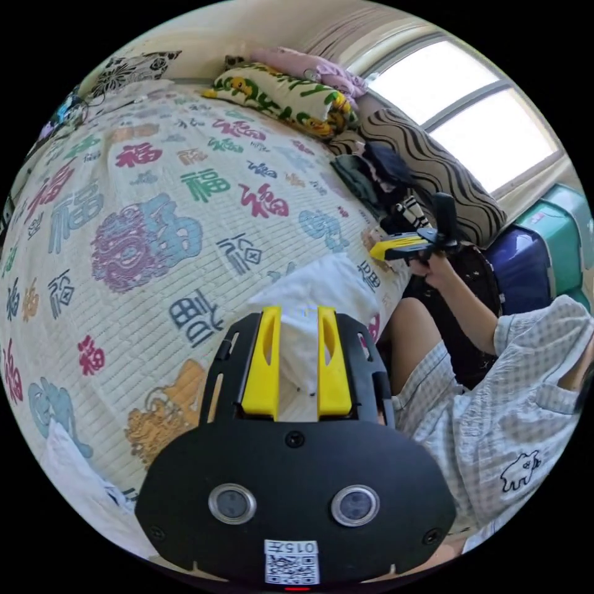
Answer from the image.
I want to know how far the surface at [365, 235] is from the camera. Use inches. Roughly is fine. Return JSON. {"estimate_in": 19}
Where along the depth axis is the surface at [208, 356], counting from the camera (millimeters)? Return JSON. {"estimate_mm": 184}
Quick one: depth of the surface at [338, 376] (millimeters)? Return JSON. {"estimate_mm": 73}
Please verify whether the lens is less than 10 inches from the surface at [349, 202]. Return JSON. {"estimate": false}
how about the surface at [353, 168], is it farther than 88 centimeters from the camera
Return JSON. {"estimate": false}
